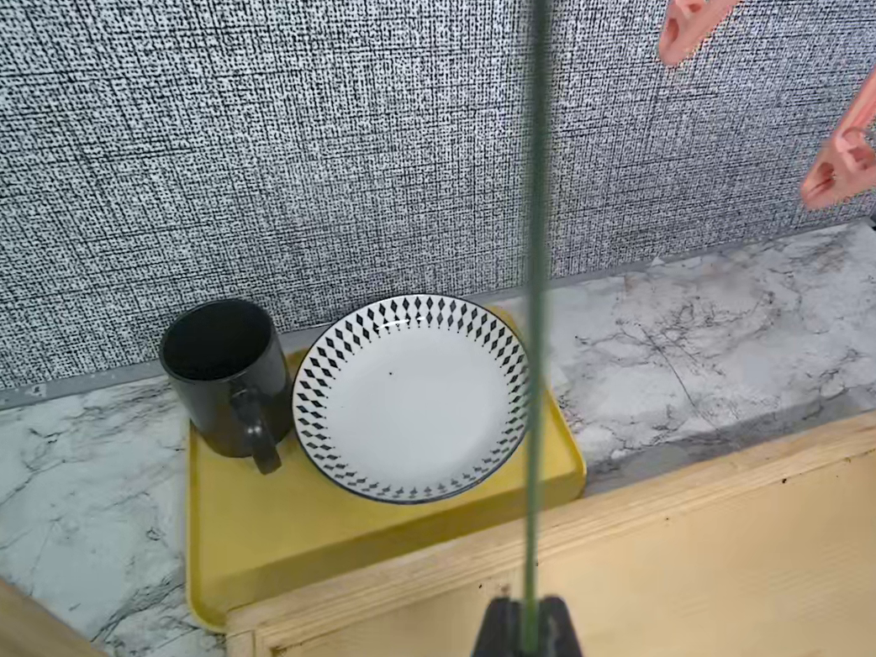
### I need the width of the bare patterned plate. (Unit: cm) Number only.
19.6

### If you measured straight from the black mug seen at column 220, row 344 to the yellow tray seen at column 282, row 530 with a ruler, what would you get, in cm? Number only.
14.6

### So how far away from us is the yellow tray in this picture, in cm? Number only.
42.1

### What's the end-to-end length of the black mug, in cm? Number only.
13.1

### Where along the depth axis is the bare patterned plate, counting from the camera, in cm? Number only.
51.4

### Please tell me the depth of the black mug as seen from the camera. (Unit: cm) Number only.
45.2

